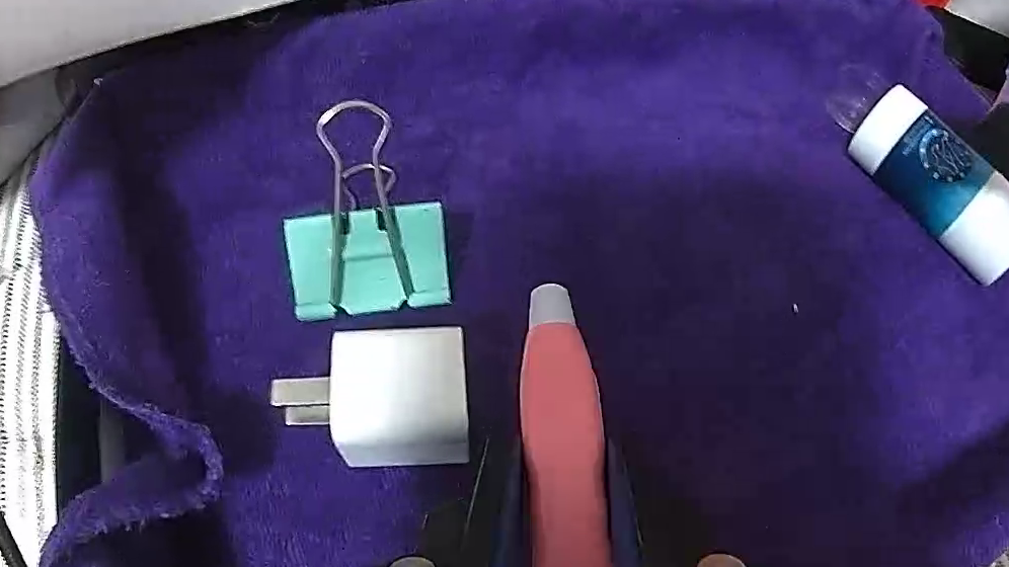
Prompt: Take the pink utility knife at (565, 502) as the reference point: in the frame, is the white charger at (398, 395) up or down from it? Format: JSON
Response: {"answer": "up"}

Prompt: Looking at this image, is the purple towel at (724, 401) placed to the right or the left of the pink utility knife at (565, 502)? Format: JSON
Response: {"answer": "right"}

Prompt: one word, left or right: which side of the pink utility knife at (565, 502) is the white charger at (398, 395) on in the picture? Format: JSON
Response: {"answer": "left"}

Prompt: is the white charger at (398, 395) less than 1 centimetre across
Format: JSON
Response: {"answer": false}

